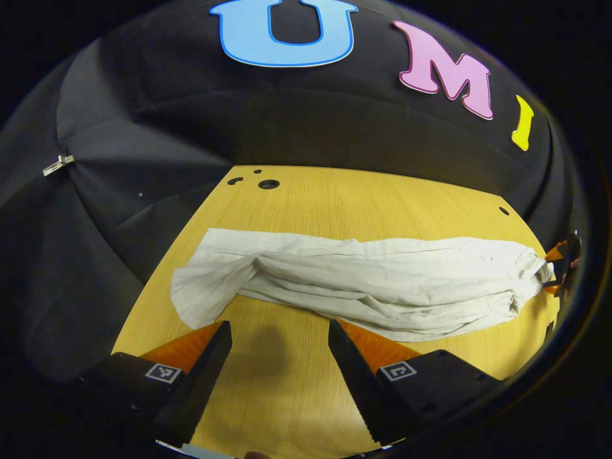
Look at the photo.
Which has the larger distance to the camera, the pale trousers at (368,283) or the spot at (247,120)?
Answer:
When the pale trousers at (368,283) and the spot at (247,120) are compared by camera distance, the farther is the spot at (247,120).
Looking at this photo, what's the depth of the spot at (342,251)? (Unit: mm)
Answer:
From the lens, the spot at (342,251) is about 323mm away.
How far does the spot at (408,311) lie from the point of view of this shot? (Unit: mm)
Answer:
Along the camera's viewing axis, the spot at (408,311) is 218mm out.
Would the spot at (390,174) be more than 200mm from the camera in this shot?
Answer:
Yep.
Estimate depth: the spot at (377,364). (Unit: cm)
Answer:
The distance from the camera to the spot at (377,364) is 7.7cm.
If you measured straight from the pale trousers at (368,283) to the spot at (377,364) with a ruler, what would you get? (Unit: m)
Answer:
The actual distance between the pale trousers at (368,283) and the spot at (377,364) is close to 0.180m.
